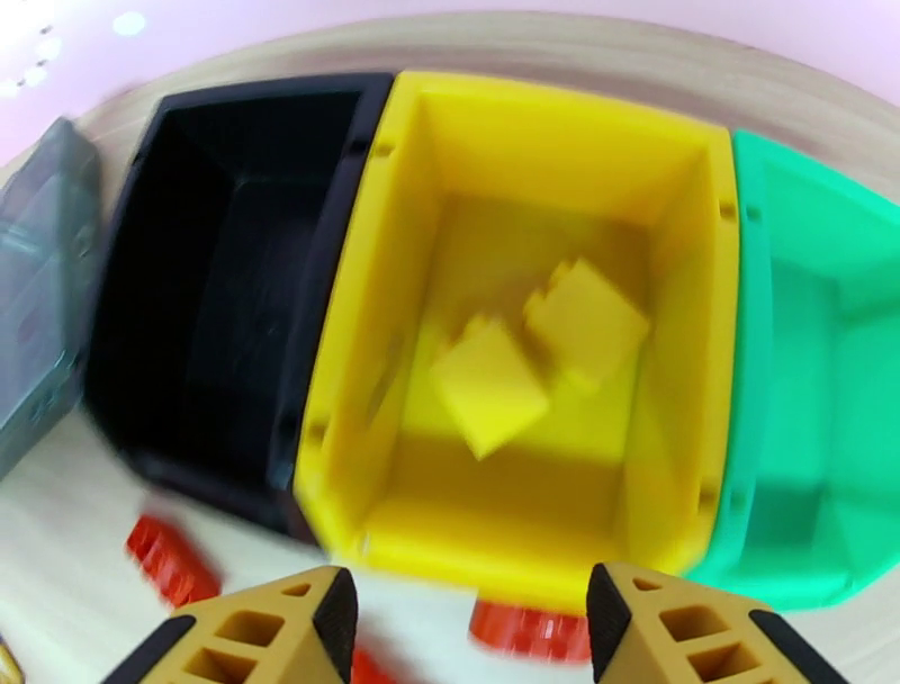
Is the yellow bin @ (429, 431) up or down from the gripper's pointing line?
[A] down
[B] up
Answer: [A]
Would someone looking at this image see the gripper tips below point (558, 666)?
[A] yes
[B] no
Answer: [B]
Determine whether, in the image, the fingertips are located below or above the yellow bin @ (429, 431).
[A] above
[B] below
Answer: [B]
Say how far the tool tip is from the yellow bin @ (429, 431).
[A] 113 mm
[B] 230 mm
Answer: [A]
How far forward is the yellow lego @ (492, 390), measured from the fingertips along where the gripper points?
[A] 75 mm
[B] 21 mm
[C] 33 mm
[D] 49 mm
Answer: [A]
